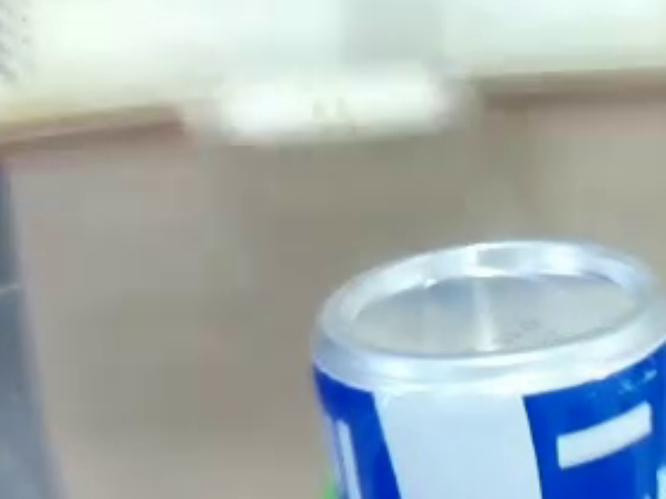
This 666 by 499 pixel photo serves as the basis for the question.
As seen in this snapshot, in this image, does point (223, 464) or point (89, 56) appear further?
point (223, 464)

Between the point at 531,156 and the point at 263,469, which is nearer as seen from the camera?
the point at 531,156

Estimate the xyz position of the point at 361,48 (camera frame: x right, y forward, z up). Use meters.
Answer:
(0.014, 0.463, 0.109)

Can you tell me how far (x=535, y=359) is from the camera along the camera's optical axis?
100mm

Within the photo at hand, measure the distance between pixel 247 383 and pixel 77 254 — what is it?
128 mm

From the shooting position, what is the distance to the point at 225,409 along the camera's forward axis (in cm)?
51.9

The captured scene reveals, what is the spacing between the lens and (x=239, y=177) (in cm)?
48.8

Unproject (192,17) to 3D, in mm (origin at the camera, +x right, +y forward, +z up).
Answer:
(-81, 468, 128)

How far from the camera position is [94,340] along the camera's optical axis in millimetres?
519

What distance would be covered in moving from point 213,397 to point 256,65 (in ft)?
0.650

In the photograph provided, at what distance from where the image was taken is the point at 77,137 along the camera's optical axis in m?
0.283

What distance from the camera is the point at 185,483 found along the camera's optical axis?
0.533 m

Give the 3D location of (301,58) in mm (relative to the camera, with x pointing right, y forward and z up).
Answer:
(-18, 467, 104)

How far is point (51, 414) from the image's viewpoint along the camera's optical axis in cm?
53.2

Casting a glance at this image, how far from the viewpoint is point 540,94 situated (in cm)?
26.4

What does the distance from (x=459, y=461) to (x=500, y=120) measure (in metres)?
0.387

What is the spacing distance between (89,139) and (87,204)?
227mm

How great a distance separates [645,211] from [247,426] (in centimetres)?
27.0

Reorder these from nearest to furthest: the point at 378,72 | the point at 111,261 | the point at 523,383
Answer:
the point at 523,383 → the point at 378,72 → the point at 111,261

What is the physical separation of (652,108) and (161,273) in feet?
0.979

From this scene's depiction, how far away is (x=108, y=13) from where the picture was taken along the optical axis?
47.1cm

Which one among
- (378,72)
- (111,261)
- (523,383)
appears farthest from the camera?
(111,261)

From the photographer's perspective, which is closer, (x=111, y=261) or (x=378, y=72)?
(x=378, y=72)
